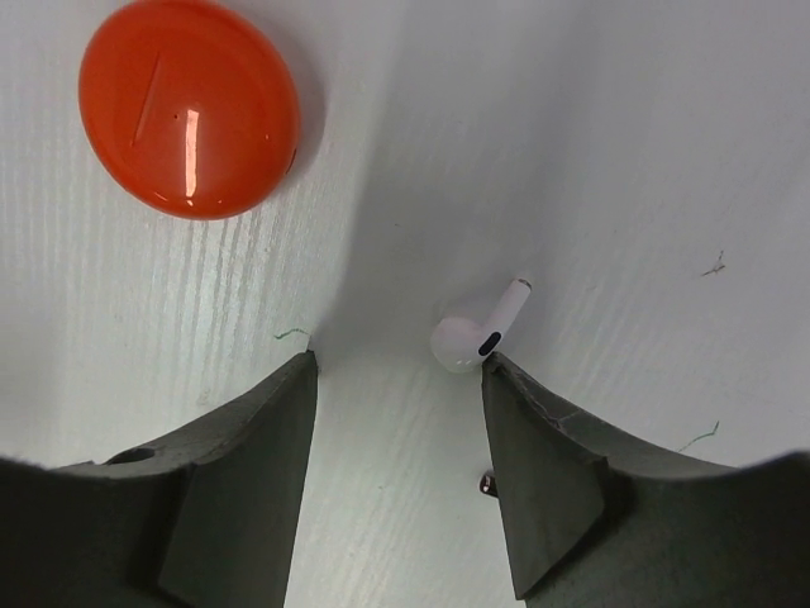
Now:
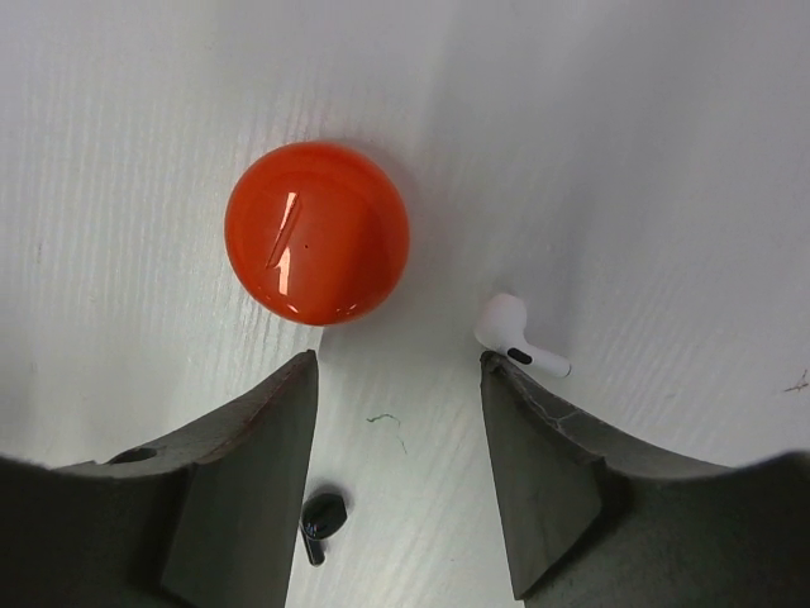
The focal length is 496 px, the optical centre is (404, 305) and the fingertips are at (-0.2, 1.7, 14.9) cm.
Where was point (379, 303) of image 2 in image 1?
[266, 195]
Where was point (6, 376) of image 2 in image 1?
out of view
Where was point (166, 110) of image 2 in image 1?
out of view
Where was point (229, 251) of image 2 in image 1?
[87, 127]
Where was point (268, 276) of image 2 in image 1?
[134, 157]
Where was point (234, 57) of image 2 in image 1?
out of view
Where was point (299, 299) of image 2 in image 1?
[172, 184]
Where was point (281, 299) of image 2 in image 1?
[152, 185]
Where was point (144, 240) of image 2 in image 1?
out of view
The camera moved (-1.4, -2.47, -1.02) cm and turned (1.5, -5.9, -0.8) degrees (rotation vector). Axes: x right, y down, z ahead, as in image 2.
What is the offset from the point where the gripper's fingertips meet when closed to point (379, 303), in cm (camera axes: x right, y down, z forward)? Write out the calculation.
In image 1: (266, 195)
Lens distortion: small
With the camera's turn undone = (266, 195) rotated by (-1.5, 5.9, 0.8) degrees = (322, 209)
Disparity in y = 209 - 303 = -94 px
Pixels from centre = 209 - 305 = -96 px
Depth = (focal length · move down - pixels from centre · move ahead) / disparity = (496 · (-2.47) - (-96) · (-1.02)) / (-94) = (-1225.12 - 97.92) / (-94) = -1323.04 / (-94) = 14.1 cm
Right of the camera = (x - centre x) · depth / focal length = (379 - 404) · 14.1 / 496 = -0.7 cm
Down from the camera = (y - centre y) · depth / focal length = (303 - 305) · 14.1 / 496 = -0.1 cm
From the fingertips = (right, down, depth) - fingertips = (-0.7, -0.1, 14.1) - (-0.2, 1.7, 14.9) = (-0.5, -1.8, -0.8) cm
Between the fingers? maybe
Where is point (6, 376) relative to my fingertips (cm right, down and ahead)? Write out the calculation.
In image 1: out of view, so can't triangulate
Depth ≈ 17.5 cm
Right of the camera ≈ -14.3 cm
Down from the camera ≈ 2.5 cm
From the fingertips = (right, down, depth) - fingertips = (-14.3, 2.5, 17.5) - (-0.2, 1.7, 14.9) = (-14.1, 0.8, 2.6) cm
Between the fingers? no
